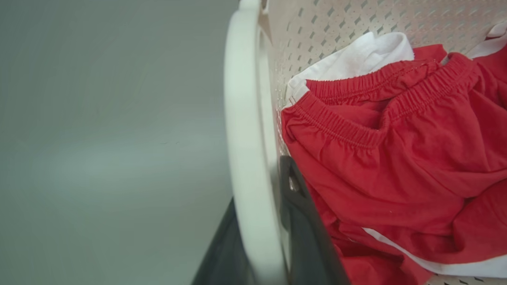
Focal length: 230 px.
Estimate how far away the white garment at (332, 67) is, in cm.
17.9
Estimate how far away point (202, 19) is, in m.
0.34
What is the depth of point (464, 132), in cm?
15.4
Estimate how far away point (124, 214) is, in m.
0.31
